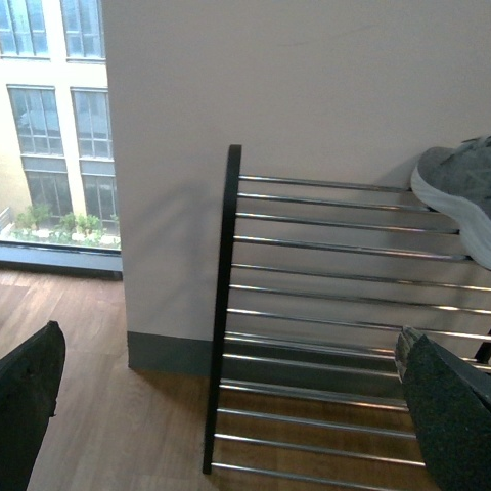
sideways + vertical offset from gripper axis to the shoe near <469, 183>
It's 26.4 cm to the right and 7.0 cm down in the gripper's frame.

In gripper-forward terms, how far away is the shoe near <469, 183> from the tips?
29.6 cm in the pointing direction.

